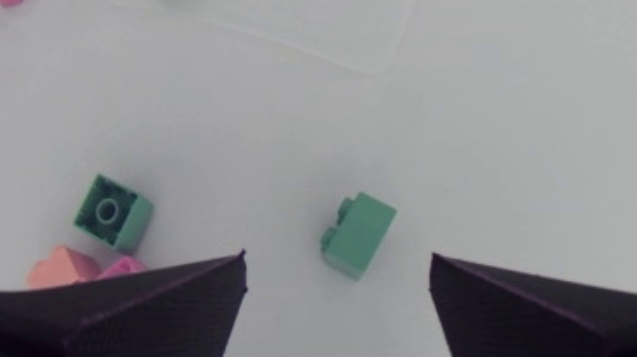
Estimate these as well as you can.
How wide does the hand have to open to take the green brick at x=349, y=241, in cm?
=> 2.0 centimeters.
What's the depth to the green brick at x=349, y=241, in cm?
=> 16.7 centimeters.
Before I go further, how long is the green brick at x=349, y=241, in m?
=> 0.034 meters.
